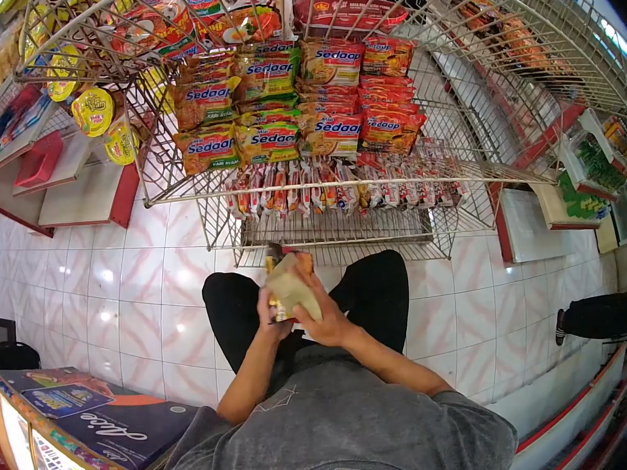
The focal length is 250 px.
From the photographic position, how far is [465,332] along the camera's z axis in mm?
1044

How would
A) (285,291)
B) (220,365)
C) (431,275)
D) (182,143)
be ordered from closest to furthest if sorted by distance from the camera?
1. (285,291)
2. (182,143)
3. (220,365)
4. (431,275)

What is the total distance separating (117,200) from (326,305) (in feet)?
4.324

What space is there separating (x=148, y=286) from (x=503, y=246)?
6.474 feet

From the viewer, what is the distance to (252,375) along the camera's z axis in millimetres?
404

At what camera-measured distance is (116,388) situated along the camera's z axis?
78.3cm

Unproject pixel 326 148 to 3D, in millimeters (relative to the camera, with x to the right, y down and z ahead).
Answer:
(28, -182, 513)

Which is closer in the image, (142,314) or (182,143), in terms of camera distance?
(182,143)

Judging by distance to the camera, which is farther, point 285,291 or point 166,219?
point 166,219

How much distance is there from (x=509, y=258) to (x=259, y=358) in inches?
57.22

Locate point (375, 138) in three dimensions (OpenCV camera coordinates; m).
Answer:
(0.136, -0.209, 0.514)

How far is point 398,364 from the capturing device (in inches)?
15.51

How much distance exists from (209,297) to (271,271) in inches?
12.08

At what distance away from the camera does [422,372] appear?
15.31 inches

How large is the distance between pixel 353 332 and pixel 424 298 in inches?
33.61

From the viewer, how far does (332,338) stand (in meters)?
0.398

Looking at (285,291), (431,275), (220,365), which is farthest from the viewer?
(431,275)

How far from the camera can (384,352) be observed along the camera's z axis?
40.2cm

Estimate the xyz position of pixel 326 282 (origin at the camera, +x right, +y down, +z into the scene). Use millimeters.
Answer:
(60, 210, 1104)

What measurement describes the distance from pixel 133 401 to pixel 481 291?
5.768 feet

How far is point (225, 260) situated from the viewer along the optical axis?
1143 mm

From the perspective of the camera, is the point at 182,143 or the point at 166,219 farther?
the point at 166,219

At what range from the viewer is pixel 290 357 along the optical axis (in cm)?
52.2
